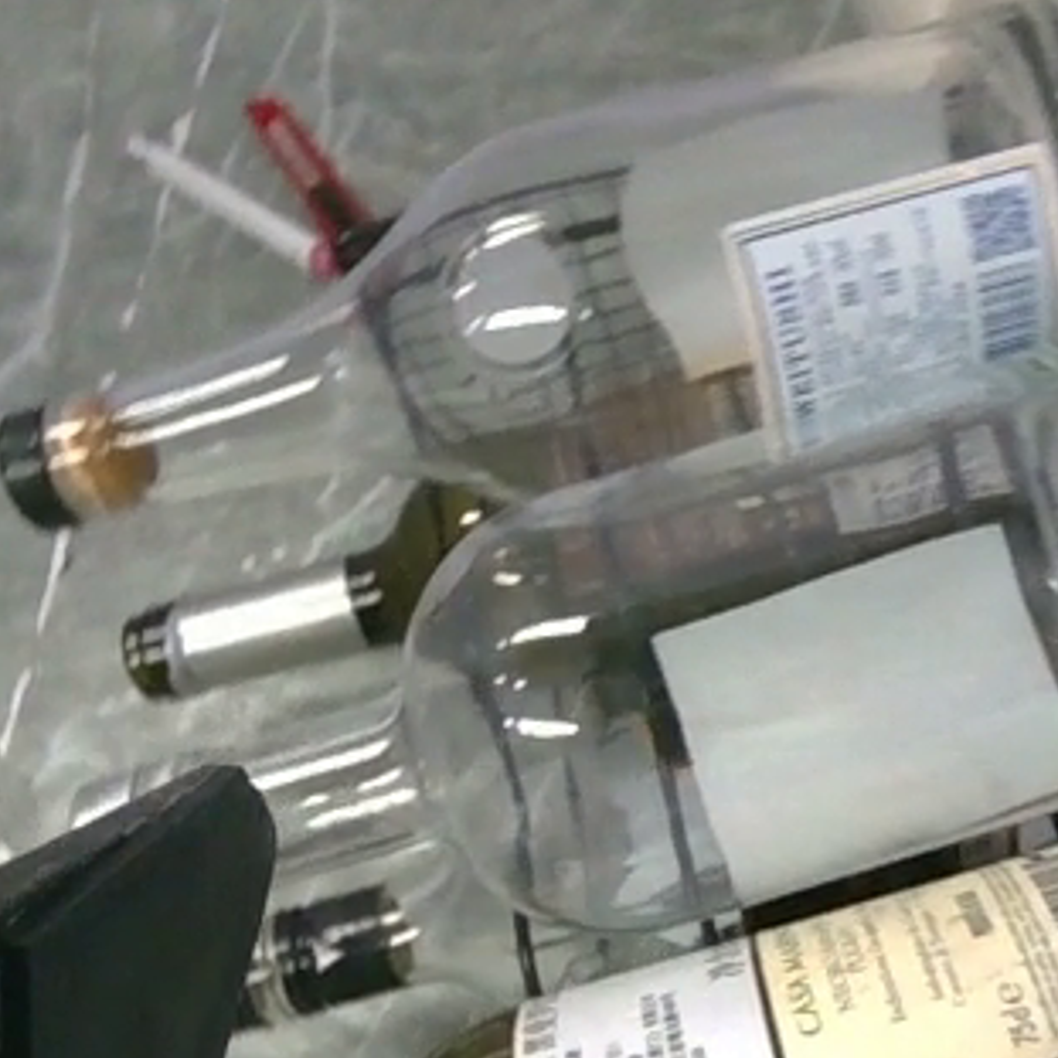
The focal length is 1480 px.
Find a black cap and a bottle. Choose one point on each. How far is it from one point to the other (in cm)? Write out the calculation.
Black cap: pixel (22, 433), depth: about 32.1 cm
Bottle: pixel (763, 239), depth: about 29.4 cm
Offset in the image plane: about 16.5 cm
Depth offset = 32.1 - 29.4 = 2.7 cm
Total distance = sqrt(offset in the image plane^2 + depth offset^2) = sqrt(16.5^2 + 2.7^2) = 16.7 cm
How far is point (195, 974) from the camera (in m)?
0.131
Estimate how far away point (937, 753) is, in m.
0.278
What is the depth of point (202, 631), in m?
0.423
